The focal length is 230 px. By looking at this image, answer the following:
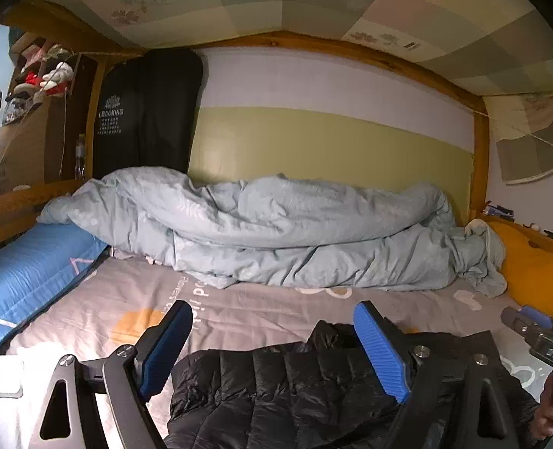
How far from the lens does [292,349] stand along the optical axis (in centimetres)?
35.5

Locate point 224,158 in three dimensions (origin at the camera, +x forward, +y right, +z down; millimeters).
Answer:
(935, -216, -277)

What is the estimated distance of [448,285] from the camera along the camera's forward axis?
62.8 cm

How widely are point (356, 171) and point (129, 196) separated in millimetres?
888

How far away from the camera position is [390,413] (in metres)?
0.182

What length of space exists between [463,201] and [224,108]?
1.336 metres

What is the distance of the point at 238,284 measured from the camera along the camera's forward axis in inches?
23.14

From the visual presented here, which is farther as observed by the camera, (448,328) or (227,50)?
(227,50)

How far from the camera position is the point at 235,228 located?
0.581 metres

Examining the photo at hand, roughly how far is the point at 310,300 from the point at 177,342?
49.1 centimetres

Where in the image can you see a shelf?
[28,98]

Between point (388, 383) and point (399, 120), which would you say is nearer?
point (388, 383)

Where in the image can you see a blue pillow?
(20, 276)

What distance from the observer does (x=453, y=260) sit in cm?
65.8

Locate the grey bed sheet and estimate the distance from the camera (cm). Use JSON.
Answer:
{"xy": [259, 306], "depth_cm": 51.4}

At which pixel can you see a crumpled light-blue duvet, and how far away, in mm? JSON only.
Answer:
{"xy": [266, 226], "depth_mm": 592}

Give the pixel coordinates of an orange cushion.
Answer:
(539,279)

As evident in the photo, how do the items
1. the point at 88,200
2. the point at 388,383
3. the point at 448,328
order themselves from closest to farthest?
1. the point at 388,383
2. the point at 448,328
3. the point at 88,200

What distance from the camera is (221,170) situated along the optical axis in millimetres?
945

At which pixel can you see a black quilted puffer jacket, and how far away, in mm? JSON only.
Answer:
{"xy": [285, 397], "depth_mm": 241}

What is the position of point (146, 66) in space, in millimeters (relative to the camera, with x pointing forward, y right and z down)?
(730, -565, -708)

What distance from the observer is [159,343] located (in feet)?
0.257

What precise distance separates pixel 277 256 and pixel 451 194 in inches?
41.66
